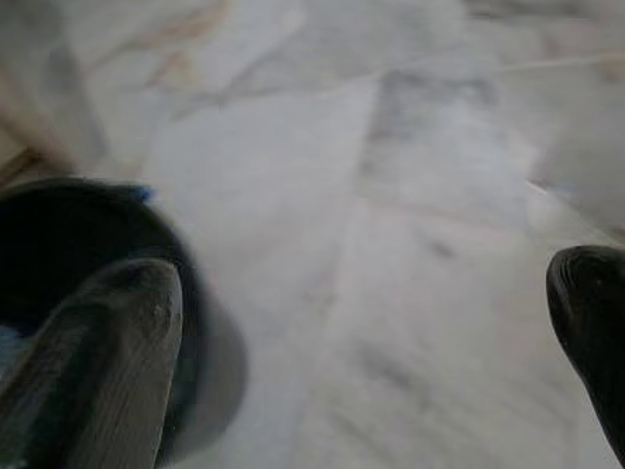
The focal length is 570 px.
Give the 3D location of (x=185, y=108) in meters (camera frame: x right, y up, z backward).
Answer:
(-0.184, 0.180, -0.835)

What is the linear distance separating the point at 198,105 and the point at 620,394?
81.0 cm

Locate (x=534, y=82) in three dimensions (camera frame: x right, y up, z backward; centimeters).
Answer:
(30.9, 21.1, -81.9)

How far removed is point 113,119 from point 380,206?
40.6 cm

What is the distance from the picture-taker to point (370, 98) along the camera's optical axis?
32.04 inches

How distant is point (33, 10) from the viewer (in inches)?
34.88

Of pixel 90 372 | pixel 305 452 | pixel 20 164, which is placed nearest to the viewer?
pixel 90 372

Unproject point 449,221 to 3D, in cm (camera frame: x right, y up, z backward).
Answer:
(17.4, 1.6, -74.2)

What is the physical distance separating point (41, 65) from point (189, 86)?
23.0 cm

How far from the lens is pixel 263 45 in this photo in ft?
2.778

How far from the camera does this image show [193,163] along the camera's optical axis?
815 mm

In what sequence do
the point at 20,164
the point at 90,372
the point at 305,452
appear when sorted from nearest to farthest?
the point at 90,372
the point at 305,452
the point at 20,164

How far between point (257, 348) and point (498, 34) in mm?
553

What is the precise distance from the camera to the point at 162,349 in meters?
0.089

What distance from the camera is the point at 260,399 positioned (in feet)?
2.272

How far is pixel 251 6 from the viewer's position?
2.826 ft

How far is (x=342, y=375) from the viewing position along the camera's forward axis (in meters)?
0.692

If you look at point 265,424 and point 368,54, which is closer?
point 265,424

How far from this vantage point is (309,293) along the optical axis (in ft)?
2.398

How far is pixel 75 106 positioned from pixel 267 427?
0.536 m

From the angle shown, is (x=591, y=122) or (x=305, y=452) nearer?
(x=305, y=452)
